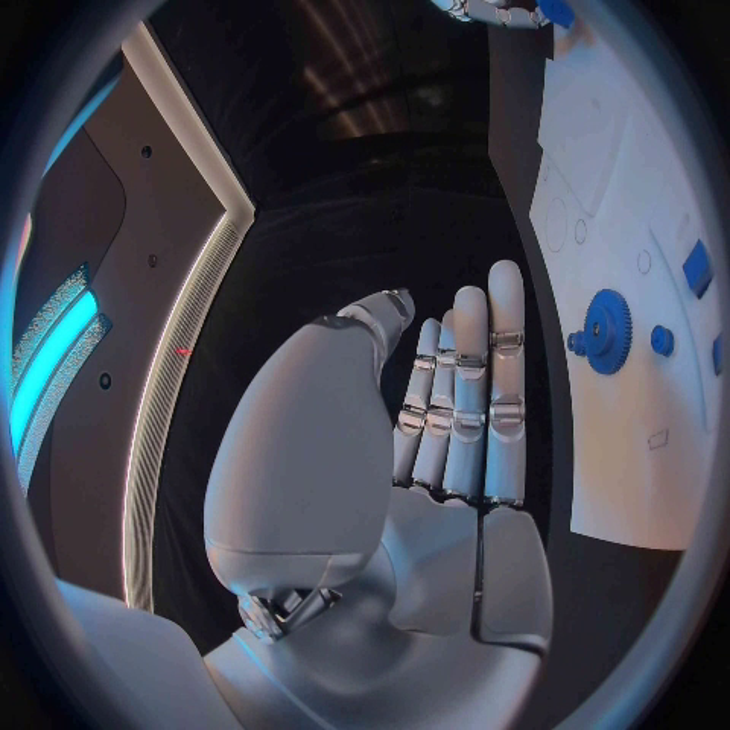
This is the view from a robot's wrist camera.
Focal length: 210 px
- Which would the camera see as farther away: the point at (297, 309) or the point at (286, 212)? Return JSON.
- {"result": "point at (286, 212)"}
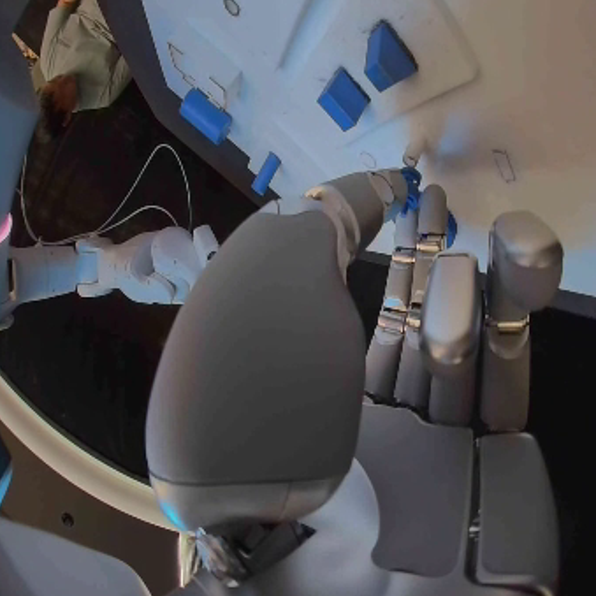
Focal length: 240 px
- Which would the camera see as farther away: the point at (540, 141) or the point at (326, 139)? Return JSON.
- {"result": "point at (326, 139)"}
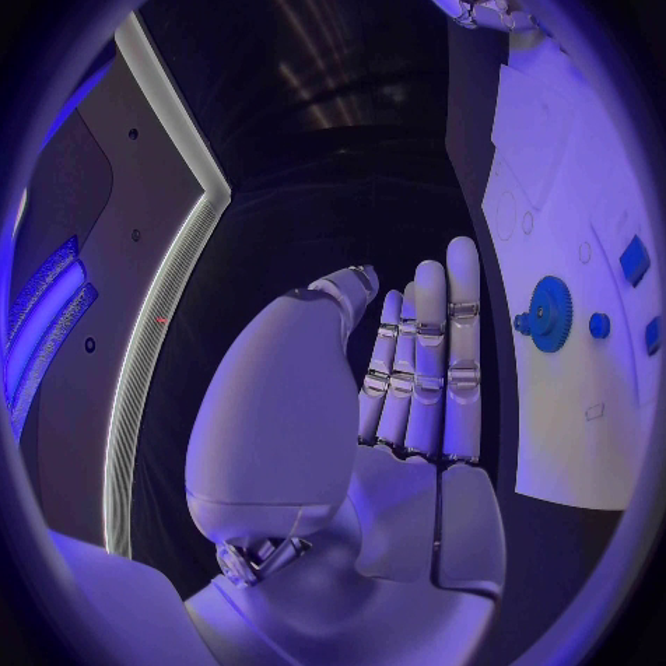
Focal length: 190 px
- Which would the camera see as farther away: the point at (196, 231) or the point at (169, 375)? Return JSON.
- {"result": "point at (196, 231)"}
